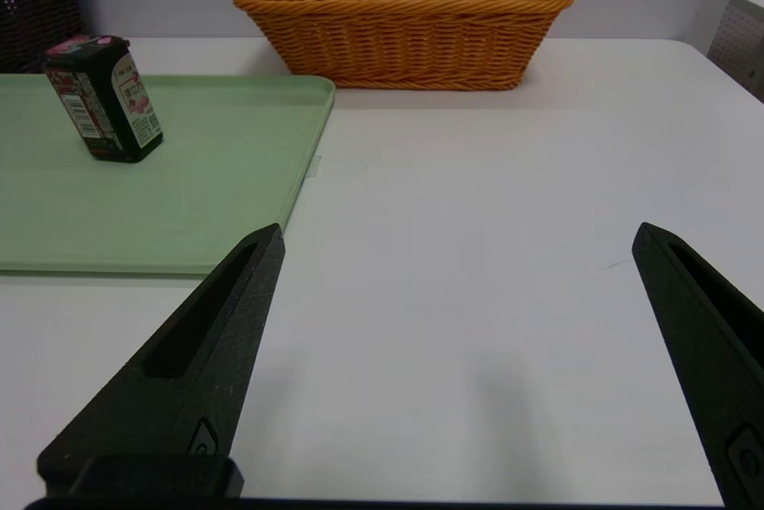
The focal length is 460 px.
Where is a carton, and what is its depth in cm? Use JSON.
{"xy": [103, 99], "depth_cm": 31.5}
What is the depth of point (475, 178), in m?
0.338
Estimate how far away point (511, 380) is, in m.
0.212
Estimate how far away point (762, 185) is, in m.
0.331
